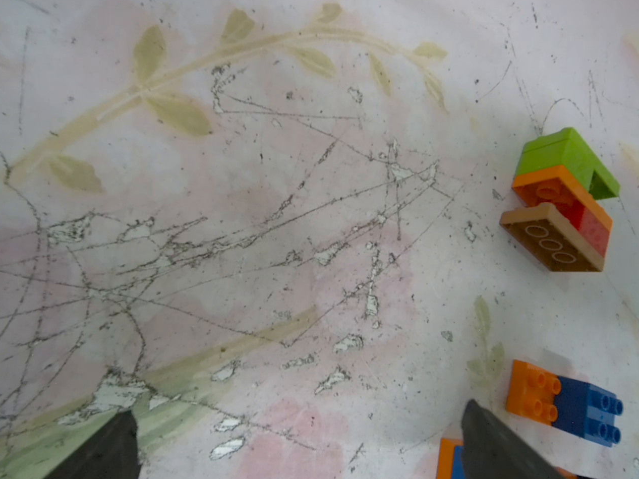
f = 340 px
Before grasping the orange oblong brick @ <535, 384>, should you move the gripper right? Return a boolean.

true

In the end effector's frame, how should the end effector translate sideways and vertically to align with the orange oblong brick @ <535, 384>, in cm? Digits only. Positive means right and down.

(14.8, 8.6)

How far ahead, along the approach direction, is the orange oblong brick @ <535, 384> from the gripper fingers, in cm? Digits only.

9.1

